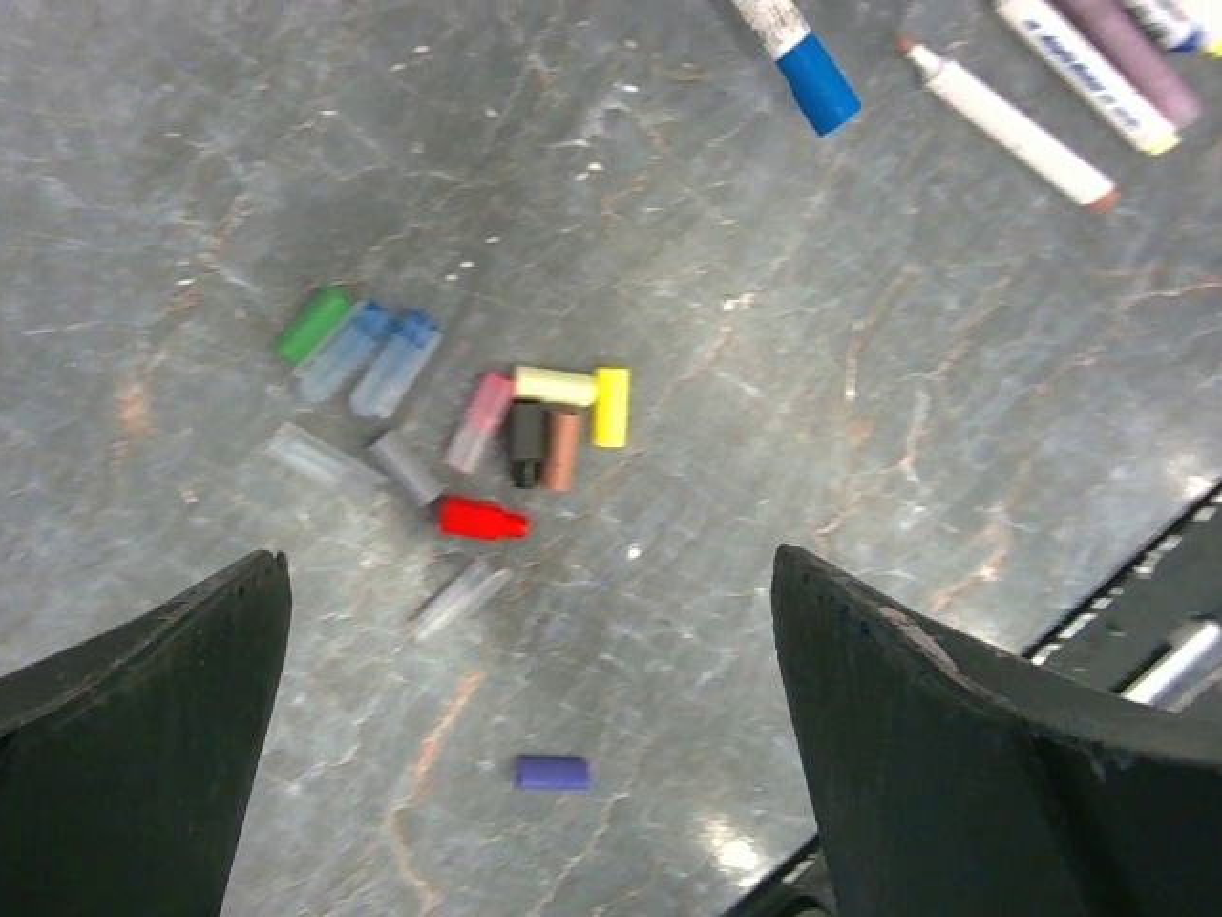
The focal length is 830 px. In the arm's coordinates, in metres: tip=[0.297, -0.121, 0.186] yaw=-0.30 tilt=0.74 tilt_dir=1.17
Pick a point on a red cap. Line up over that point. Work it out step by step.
Red cap: at (472, 520)
Where the gripper would land: (491, 447)
Error right in the picture ≈ -0.008 m
Error up in the picture ≈ -0.028 m
Picture right, in the arm's axes = (cos(yaw), sin(yaw)) = (cos(-0.30), sin(-0.30)) = (0.955, -0.296)
Picture up, in the arm's axes = (-sin(yaw), cos(yaw)) = (0.296, 0.955)
Move = error right · picture right + error up · picture up = -0.008 · (0.955, -0.296) + (-0.028) · (0.296, 0.955) = (-0.016, -0.024) m
Goal = tip + move = (0.297, -0.121) + (-0.016, -0.024) = (0.281, -0.145) m
Length of the move = √((-0.016)² + (-0.024)²) = 0.029 m
Lined up to begin with (within 0.02 m)? 0.029 ≥ 0.02, so no
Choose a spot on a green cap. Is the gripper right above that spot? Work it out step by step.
Green cap: at (325, 314)
Where the gripper would land: (491, 447)
Error right in the picture ≈ -0.059 m
Error up in the picture ≈ 0.050 m
Picture right, in the arm's axes = (cos(yaw), sin(yaw)) = (cos(-0.30), sin(-0.30)) = (0.955, -0.296)
Picture up, in the arm's axes = (-sin(yaw), cos(yaw)) = (0.296, 0.955)
Move = error right · picture right + error up · picture up = -0.059 · (0.955, -0.296) + 0.050 · (0.296, 0.955) = (-0.042, 0.065) m
Goal = tip + move = (0.297, -0.121) + (-0.042, 0.065) = (0.255, -0.056) m
Length of the move = √((-0.042)² + 0.065²) = 0.077 m
Lined up (within 0.02 m)? 0.077 ≥ 0.02, so no
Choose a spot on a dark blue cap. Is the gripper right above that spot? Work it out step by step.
Dark blue cap: at (545, 772)
Where the gripper would land: (491, 447)
Error right in the picture ≈ 0.019 m
Error up in the picture ≈ -0.137 m
Picture right, in the arm's axes = (cos(yaw), sin(yaw)) = (cos(-0.30), sin(-0.30)) = (0.955, -0.296)
Picture up, in the arm's axes = (-sin(yaw), cos(yaw)) = (0.296, 0.955)
Move = error right · picture right + error up · picture up = 0.019 · (0.955, -0.296) + (-0.137) · (0.296, 0.955) = (-0.022, -0.136) m
Goal = tip + move = (0.297, -0.121) + (-0.022, -0.136) = (0.275, -0.257) m
Length of the move = √((-0.022)² + (-0.136)²) = 0.138 m
Lined up (within 0.02 m)? 0.138 ≥ 0.02, so no
